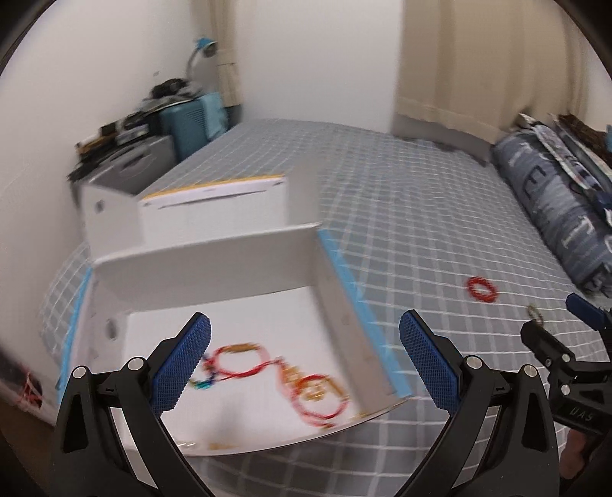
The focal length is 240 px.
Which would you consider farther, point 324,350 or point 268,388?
point 324,350

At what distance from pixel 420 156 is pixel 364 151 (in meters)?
0.266

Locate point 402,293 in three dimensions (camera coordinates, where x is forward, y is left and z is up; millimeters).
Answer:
(372, -168, -72)

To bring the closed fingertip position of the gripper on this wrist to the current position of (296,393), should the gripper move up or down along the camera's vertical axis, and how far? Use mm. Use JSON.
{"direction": "down", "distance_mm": 139}

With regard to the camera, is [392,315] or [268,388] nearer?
[268,388]

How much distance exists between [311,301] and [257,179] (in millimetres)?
295

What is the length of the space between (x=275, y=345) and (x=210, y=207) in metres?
0.326

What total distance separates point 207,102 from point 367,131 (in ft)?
2.645

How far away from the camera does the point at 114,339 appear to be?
0.794ft

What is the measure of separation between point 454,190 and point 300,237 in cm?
74.0

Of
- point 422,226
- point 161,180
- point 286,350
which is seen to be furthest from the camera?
point 161,180

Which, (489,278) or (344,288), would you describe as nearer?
(344,288)

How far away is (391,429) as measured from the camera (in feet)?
0.681

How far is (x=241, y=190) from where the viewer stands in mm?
486

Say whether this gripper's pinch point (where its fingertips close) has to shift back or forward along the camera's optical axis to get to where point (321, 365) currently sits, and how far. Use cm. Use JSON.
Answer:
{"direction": "forward", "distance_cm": 14.9}

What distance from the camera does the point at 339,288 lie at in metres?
0.259

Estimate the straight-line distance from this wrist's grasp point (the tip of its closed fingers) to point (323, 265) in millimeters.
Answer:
179

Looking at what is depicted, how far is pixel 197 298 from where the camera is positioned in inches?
12.80

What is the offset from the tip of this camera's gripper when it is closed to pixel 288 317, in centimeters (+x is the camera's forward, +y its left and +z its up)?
(20.1, 2.2, -6.1)

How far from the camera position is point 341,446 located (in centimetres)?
19.6

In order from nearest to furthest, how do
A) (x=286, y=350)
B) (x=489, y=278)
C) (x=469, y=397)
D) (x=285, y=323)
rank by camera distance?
1. (x=469, y=397)
2. (x=286, y=350)
3. (x=285, y=323)
4. (x=489, y=278)

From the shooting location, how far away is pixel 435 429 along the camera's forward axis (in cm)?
19.5

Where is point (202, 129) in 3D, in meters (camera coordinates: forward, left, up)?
(0.939, 0.486, 0.577)

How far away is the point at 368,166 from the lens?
2.688ft

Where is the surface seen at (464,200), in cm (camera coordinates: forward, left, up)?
(68.5, -57.0, 17.8)

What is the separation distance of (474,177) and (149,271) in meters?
1.157

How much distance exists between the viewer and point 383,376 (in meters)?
0.181
